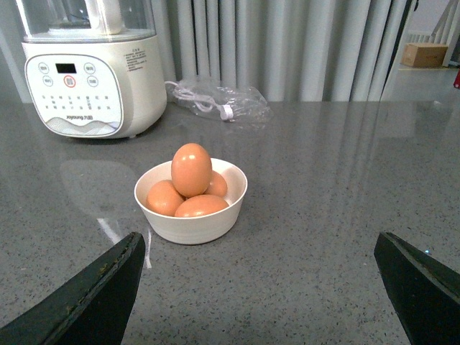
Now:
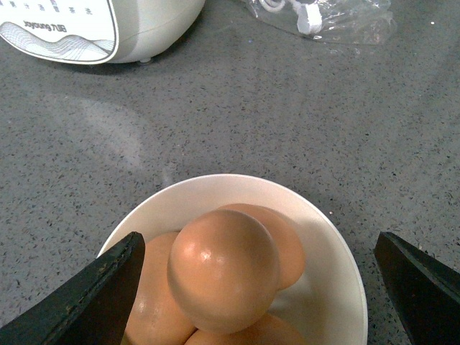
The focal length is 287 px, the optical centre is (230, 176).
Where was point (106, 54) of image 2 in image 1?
[114, 129]
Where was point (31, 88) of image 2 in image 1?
[61, 154]
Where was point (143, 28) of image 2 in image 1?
[135, 116]
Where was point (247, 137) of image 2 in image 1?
hidden
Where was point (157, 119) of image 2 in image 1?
[145, 160]
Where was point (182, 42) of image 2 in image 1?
[153, 128]
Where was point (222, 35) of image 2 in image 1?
[177, 124]
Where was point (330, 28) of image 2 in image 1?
[237, 115]
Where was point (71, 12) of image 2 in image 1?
[98, 109]
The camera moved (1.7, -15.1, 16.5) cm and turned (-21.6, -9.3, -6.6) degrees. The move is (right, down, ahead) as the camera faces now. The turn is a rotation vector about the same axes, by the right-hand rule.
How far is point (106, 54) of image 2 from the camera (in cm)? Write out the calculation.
In image 1: (114, 129)
Lens distortion: small
Corrected for the turn = (114, 129) rotated by (21.6, 9.3, 6.6) degrees = (166, -2)
Shift in x = 166 − 106 = 60 px
Pixels from centre = 166 − 230 = -64 px
Depth = (focal length × move right − pixels from centre × move ahead) / shift = (287 × 1.7 − (-64) × 16.5) / 60 = (487.9 − (-1056)) / 60 = 1543.9 / 60 = 25.7 cm
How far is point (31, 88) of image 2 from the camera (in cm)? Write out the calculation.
In image 1: (61, 154)
Lens distortion: small
Corrected for the turn = (61, 154) rotated by (21.6, 9.3, 6.6) degrees = (114, 25)
Shift in x = 114 − 31 = 83 px
Pixels from centre = 114 − 230 = -116 px
Depth = (focal length × move right − pixels from centre × move ahead) / shift = (287 × 1.7 − (-116) × 16.5) / 83 = (487.9 − (-1914)) / 83 = 2401.9 / 83 = 28.9 cm
